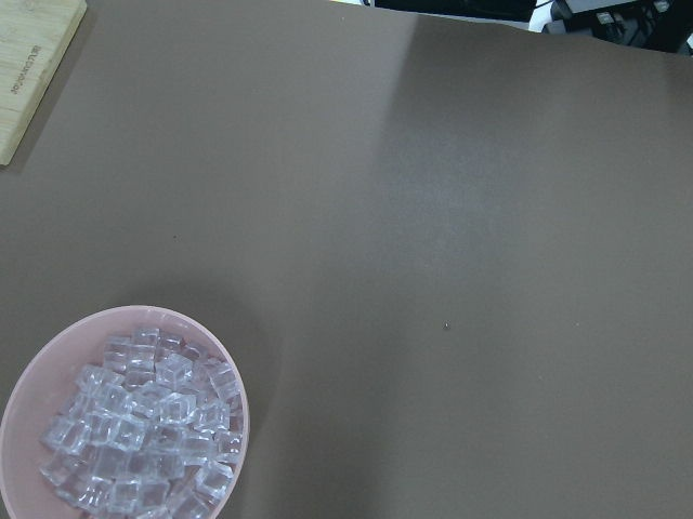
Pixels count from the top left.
the ice at <134, 431> distance to camera: 414 millimeters.
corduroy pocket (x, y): Can't see any corduroy pocket.
the spot at pixel <444, 100> to the spot at pixel <161, 161> dist: 330 millimeters.
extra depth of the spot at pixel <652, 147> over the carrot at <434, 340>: No carrot in this image.
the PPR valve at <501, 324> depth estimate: Not found.
